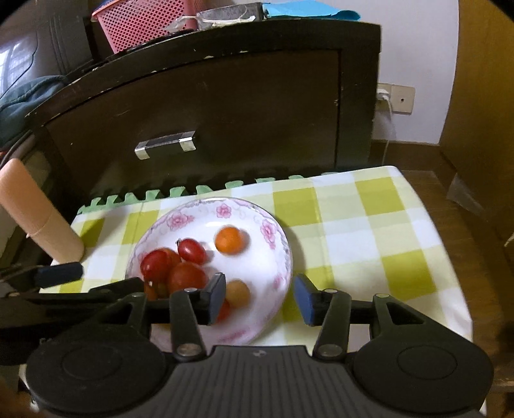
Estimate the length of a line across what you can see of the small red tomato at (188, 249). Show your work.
Real size ≈ 3.4 cm
Edges: (177, 246), (207, 254)
Apparent size = sqrt((207 - 177)^2 + (254 - 246)^2) = 31 px
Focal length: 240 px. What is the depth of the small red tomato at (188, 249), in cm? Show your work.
Distance = focal length * real size / apparent size = 240 * 3.4 / 31 = 26.3 cm
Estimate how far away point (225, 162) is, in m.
0.328
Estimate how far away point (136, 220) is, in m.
0.333
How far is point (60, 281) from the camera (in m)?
0.144
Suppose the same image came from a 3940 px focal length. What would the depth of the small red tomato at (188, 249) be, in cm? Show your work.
Distance = focal length * real size / apparent size = 3940 * 3.4 / 31 = 432.1 cm
